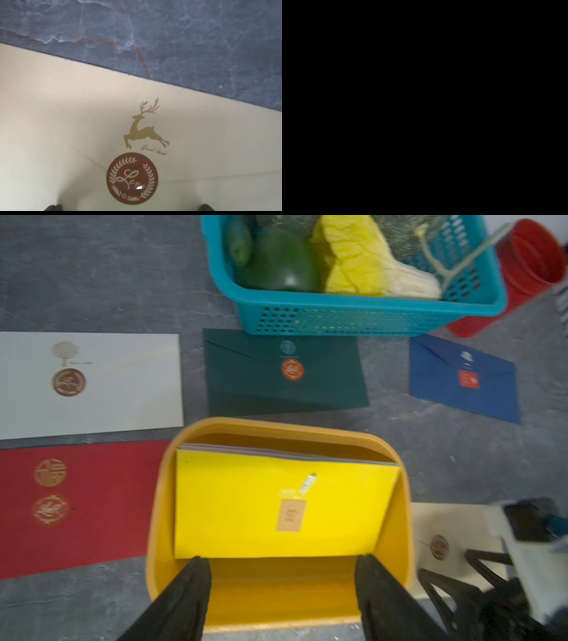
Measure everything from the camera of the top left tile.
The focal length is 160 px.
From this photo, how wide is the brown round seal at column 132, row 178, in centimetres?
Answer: 3.0 cm
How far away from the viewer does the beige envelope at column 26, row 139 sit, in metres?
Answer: 0.096 m
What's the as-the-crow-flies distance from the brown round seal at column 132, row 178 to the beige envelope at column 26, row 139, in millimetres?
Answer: 66 mm
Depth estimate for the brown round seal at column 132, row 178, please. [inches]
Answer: 3.8 in
